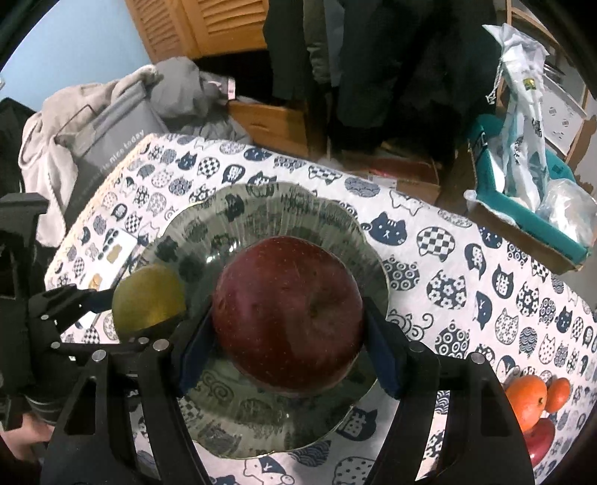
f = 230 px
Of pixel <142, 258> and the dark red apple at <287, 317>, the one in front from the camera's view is the dark red apple at <287, 317>.
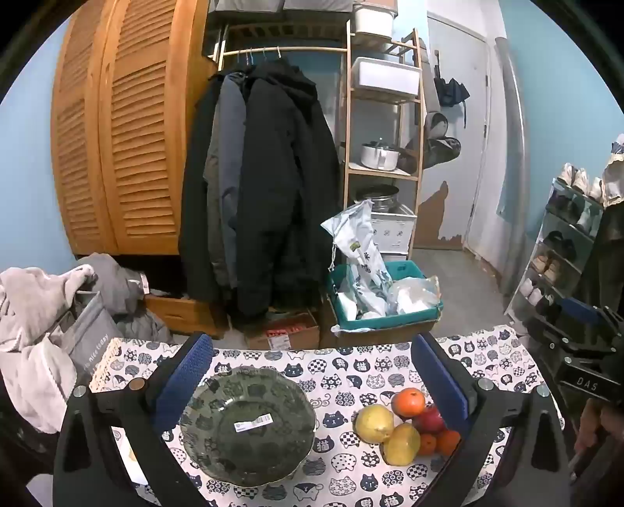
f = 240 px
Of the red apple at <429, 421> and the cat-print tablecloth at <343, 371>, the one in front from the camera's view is the red apple.
